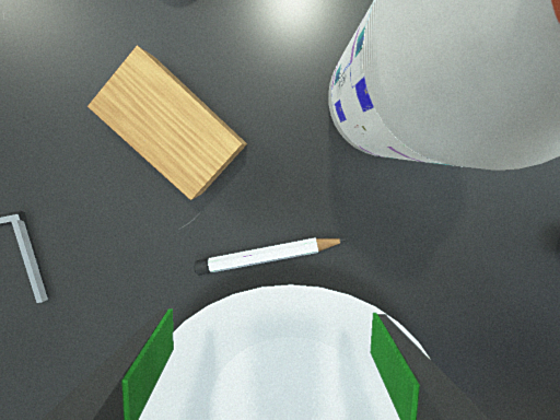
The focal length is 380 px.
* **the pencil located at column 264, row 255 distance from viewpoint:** 21 centimeters
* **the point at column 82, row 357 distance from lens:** 23 centimeters
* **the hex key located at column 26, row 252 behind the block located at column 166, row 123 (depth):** 3 centimeters
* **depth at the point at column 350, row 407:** 22 centimeters
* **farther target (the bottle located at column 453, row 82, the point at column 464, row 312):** the point at column 464, row 312
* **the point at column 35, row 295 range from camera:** 22 centimeters
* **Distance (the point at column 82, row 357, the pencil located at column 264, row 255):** 13 centimeters
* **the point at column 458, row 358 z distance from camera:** 22 centimeters
